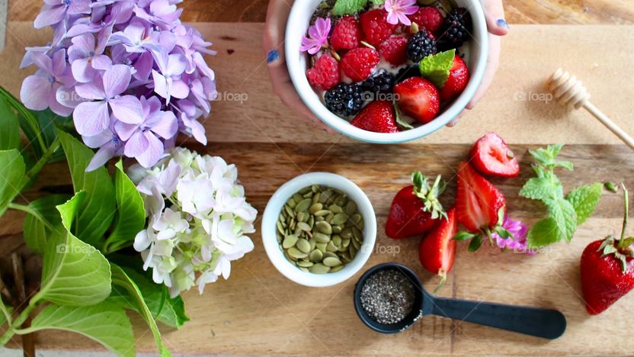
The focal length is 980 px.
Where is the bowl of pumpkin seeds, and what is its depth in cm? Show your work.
Pixel: (319, 229)
Edges: (276, 268), (360, 189)
Span in pixels = sqrt((360 - 276)^2 + (268 - 189)^2) = 115 px
True span: about 7.9 cm
Depth = focal length * true span / span in pixels = 980 * 7.9 / 115 = 67.3 cm
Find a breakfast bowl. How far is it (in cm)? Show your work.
Pixel: (374, 48)
Edges: (293, 85), (478, 1)
Span in pixels = sqrt((478 - 293)^2 + (85 - 1)^2) = 203 px
True span: about 12.7 cm
Depth = focal length * true span / span in pixels = 980 * 12.7 / 203 = 61.3 cm
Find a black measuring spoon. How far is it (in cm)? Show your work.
Pixel: (463, 310)
Edges: (353, 293), (565, 326)
Span in pixels = sqrt((565 - 353)^2 + (326 - 293)^2) = 215 px
True span: about 14.6 cm
Depth = focal length * true span / span in pixels = 980 * 14.6 / 215 = 66.5 cm
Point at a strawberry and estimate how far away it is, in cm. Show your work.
Pixel: (609, 268)
Edges: (593, 313), (626, 189)
Span in pixels = sqrt((626 - 593)^2 + (313 - 189)^2) = 128 px
True span: about 8.6 cm
Depth = focal length * true span / span in pixels = 980 * 8.6 / 128 = 65.8 cm
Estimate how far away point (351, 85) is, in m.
0.608
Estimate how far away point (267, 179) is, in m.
0.682
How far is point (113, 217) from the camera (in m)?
0.632
